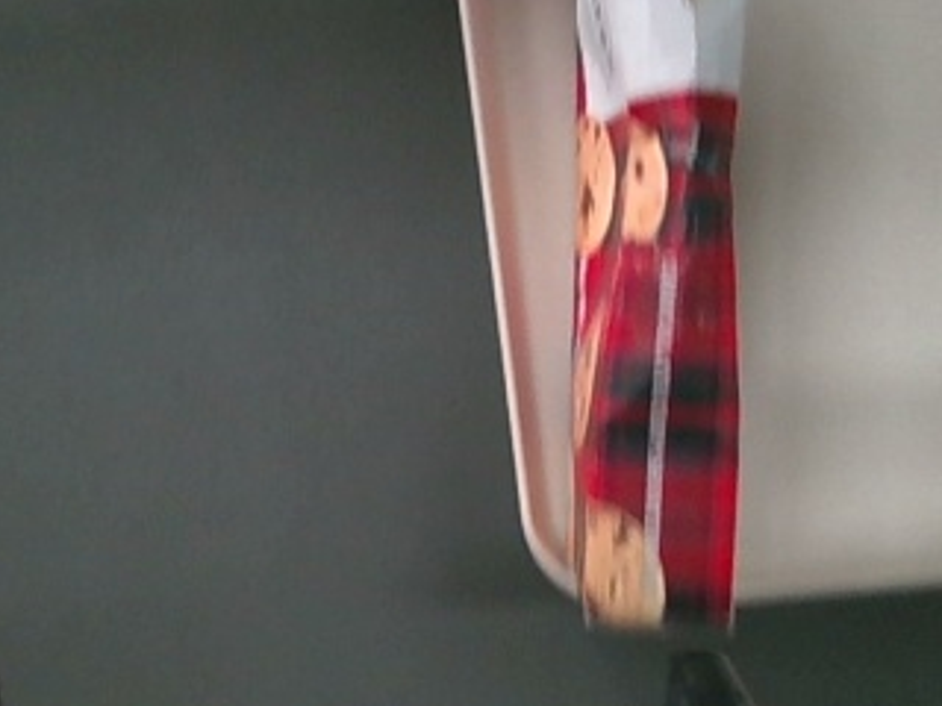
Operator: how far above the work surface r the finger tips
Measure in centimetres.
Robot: 24.0 cm
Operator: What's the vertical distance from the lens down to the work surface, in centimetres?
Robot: 40.0 cm
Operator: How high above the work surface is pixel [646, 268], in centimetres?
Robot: 8.5 cm
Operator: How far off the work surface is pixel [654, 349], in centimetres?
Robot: 8.4 cm
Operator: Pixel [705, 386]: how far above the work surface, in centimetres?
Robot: 8.3 cm
